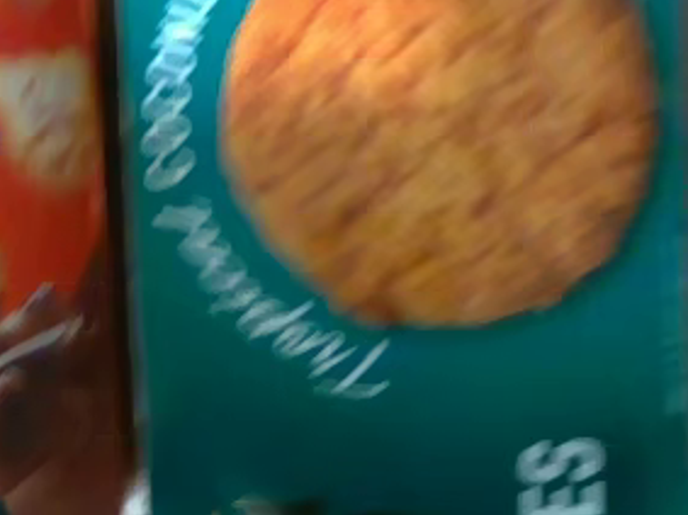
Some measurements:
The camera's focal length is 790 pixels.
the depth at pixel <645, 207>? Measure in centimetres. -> roughly 10.9 cm
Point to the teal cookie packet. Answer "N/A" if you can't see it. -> <404, 263>
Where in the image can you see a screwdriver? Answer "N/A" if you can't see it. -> N/A
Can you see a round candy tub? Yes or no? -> no
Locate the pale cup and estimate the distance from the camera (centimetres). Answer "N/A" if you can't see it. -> N/A
